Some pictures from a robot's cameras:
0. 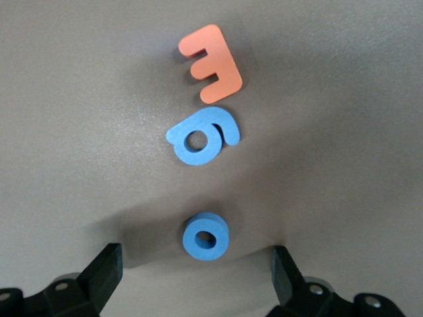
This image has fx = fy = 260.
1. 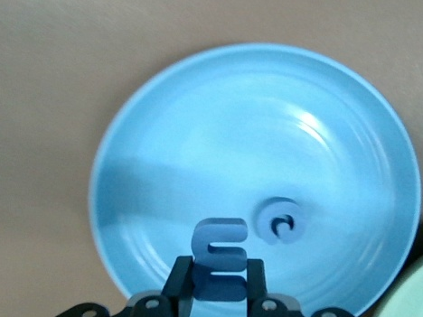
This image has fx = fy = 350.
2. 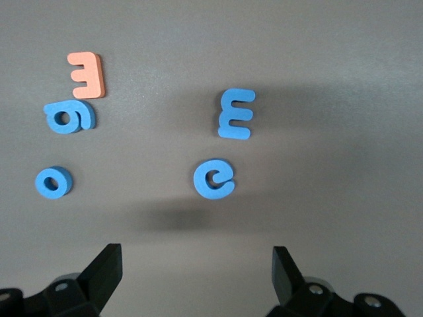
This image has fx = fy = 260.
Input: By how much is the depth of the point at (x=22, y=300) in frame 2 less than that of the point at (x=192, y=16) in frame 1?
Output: 98 millimetres
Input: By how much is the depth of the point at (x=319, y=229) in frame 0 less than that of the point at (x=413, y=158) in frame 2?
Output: 66 millimetres
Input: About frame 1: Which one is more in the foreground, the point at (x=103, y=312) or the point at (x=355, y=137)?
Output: the point at (x=103, y=312)
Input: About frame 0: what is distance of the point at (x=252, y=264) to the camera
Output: about 145 millimetres
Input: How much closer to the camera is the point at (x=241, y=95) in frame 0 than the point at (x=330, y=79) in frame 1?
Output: 62 millimetres
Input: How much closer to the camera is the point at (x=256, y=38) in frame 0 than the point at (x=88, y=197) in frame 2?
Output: 87 millimetres
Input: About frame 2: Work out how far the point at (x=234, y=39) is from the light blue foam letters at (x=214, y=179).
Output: about 104 millimetres
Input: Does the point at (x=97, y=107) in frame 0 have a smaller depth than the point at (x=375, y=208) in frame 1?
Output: yep
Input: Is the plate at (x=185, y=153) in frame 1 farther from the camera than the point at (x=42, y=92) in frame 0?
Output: yep
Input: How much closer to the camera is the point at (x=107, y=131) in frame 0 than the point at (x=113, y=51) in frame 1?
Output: 75 millimetres
